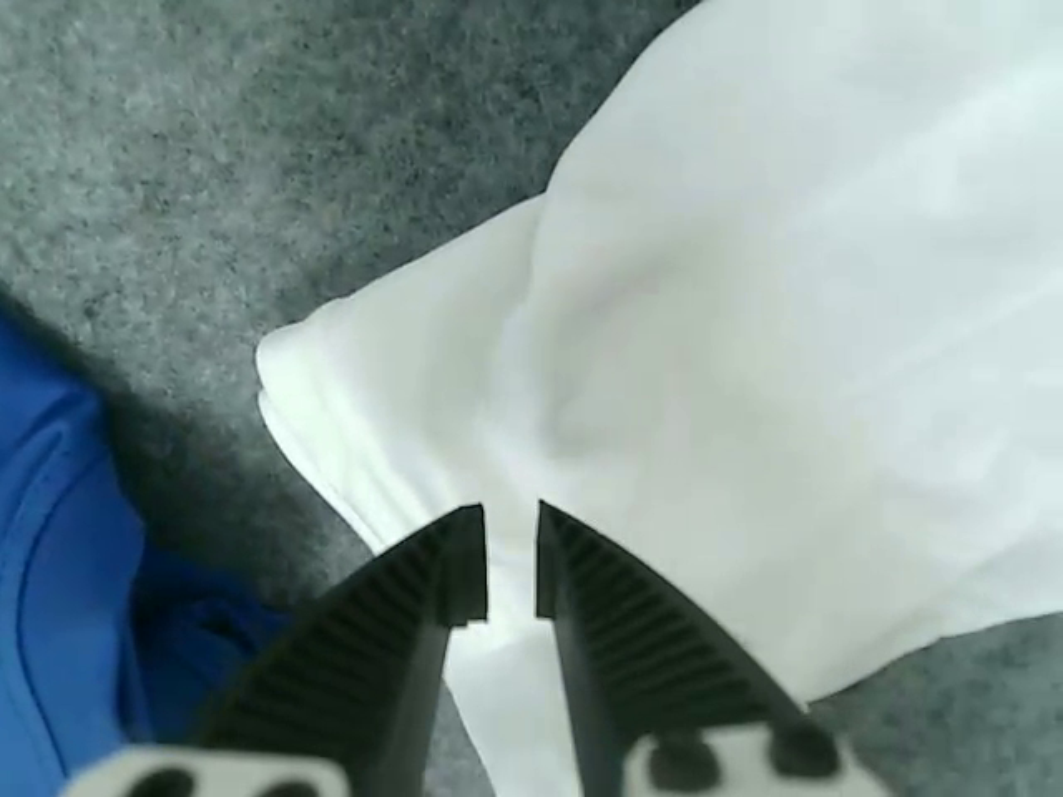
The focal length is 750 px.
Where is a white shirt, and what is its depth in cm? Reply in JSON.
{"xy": [748, 299], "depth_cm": 15.8}
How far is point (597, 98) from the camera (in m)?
0.150
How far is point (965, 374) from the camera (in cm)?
16.1
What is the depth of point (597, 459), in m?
0.170
